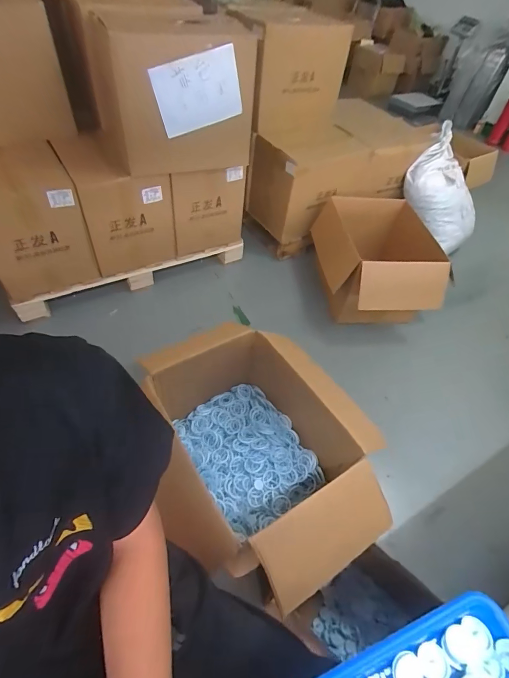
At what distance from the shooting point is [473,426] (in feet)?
5.911

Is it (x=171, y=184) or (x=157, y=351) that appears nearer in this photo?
(x=157, y=351)

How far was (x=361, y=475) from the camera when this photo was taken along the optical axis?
32.36 inches

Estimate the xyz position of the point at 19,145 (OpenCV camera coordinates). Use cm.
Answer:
(-92.2, -75.8, 138.8)

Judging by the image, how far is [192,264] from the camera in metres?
1.902

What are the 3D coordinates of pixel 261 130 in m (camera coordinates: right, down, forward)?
(0.040, -1.171, 1.984)

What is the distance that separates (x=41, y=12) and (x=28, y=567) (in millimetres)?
1892

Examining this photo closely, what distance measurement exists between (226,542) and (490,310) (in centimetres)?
177.6

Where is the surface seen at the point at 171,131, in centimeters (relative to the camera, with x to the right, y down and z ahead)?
(-31.9, -80.2, 136.5)

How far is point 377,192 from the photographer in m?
2.132

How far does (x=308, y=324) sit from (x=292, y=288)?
0.705 feet

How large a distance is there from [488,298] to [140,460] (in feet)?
6.772

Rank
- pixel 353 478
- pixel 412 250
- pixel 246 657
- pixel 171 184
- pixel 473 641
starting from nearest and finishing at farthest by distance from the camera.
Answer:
pixel 473 641 < pixel 246 657 < pixel 353 478 < pixel 171 184 < pixel 412 250

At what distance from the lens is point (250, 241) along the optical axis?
2096mm

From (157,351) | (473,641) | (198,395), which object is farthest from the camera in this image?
(198,395)

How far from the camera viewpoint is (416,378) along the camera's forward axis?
1.925m

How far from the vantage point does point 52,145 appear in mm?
1480

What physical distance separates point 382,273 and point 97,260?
48.29 inches

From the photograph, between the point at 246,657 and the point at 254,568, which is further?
the point at 254,568

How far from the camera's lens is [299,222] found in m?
1.926

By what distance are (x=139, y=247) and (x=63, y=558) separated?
58.74 inches

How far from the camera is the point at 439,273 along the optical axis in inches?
57.10

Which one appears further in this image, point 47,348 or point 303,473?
point 303,473
